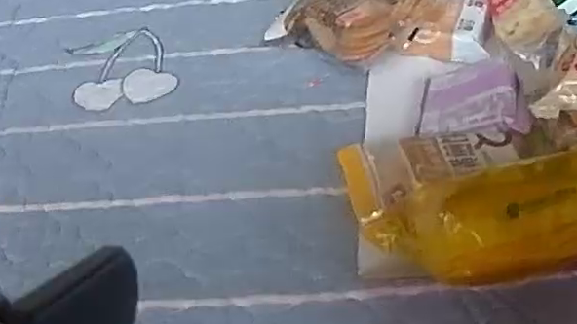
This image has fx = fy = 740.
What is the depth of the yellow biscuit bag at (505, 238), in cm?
25.5
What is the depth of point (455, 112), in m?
0.35
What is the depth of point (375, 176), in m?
0.31
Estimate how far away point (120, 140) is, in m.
0.38
